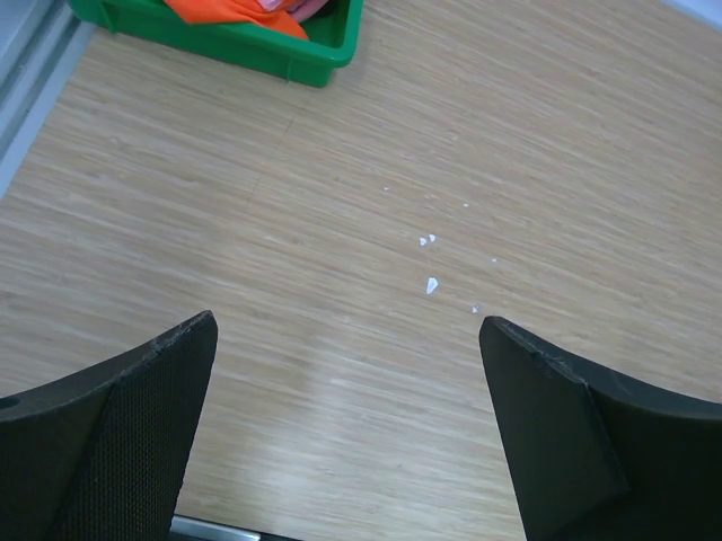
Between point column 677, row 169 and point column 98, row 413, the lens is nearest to point column 98, row 413.
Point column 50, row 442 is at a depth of 6.8 cm.
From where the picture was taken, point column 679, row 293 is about 47.1 cm away.
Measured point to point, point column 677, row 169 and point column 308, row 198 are 43.8 cm apart.
